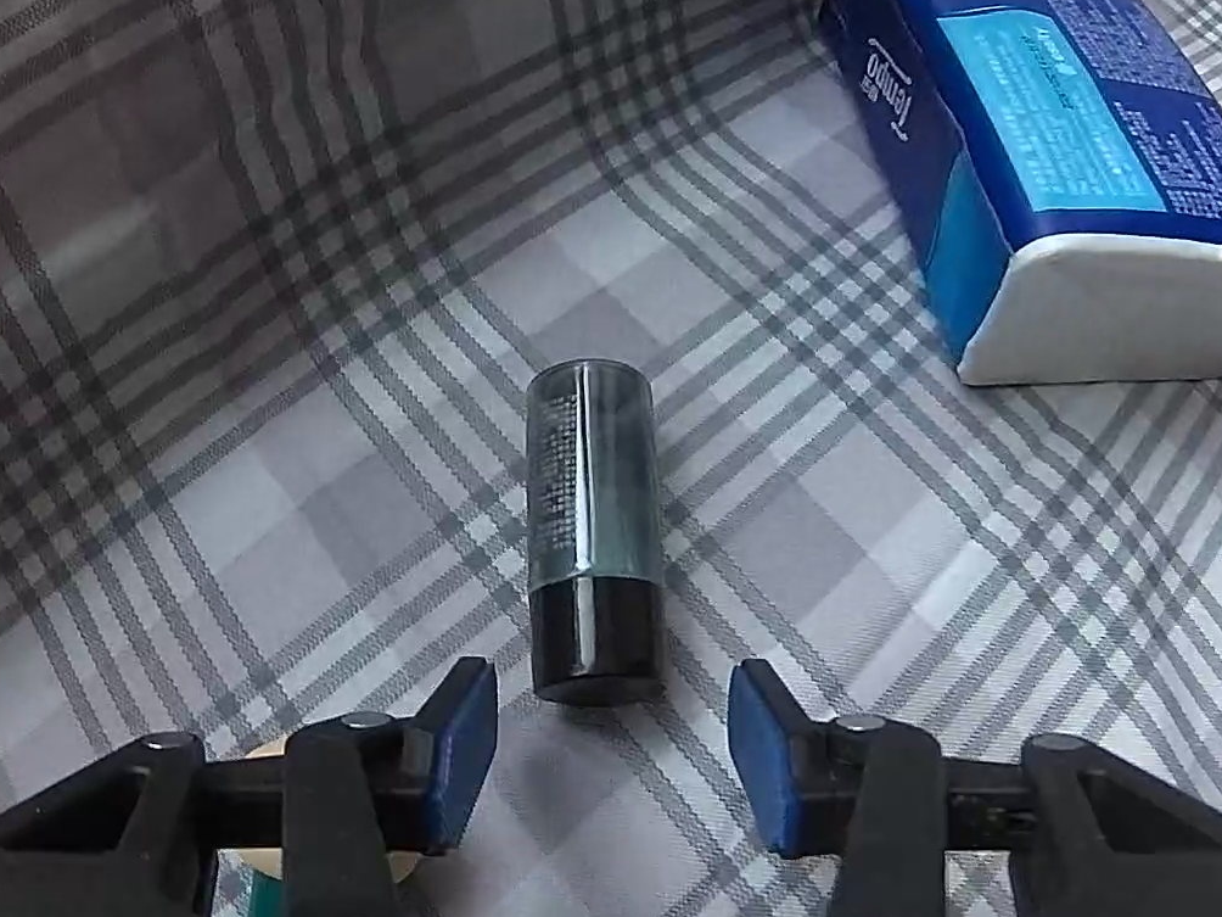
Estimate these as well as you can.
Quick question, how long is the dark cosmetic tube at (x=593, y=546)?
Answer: 7.0 cm
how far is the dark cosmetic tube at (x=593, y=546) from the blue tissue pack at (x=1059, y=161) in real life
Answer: 13.4 cm
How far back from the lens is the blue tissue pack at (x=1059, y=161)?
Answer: 18.0 cm
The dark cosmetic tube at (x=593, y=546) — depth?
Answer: 17.0 cm
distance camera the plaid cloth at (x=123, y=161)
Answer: 16.3 cm
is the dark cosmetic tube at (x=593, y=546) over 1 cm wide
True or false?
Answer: true
